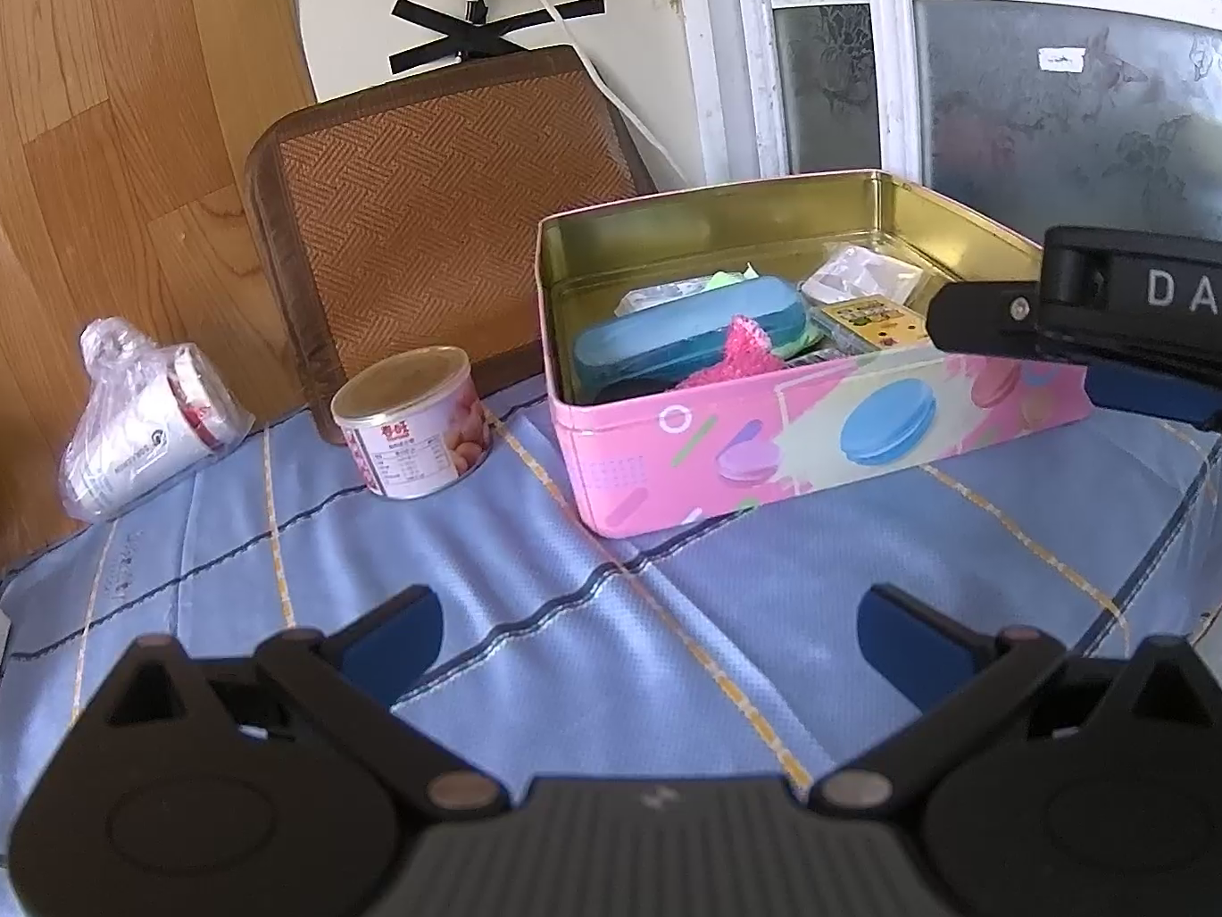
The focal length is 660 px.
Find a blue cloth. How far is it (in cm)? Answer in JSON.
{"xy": [586, 654], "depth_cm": 24.2}
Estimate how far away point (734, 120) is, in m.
0.690
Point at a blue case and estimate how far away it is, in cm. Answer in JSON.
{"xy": [669, 340], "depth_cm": 37.5}
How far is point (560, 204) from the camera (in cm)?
58.4
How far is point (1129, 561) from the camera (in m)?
0.237
